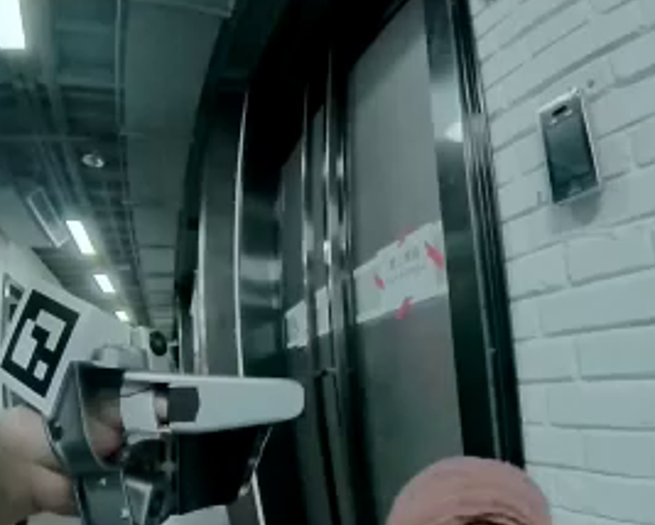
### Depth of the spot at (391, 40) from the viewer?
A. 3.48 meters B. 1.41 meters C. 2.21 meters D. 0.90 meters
B

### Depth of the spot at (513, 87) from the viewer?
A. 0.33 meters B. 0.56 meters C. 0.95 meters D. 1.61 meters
B

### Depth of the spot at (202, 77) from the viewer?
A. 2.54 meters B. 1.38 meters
A

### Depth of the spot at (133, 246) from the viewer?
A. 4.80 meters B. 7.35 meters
A

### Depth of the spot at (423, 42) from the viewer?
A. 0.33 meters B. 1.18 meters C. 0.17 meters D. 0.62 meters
B

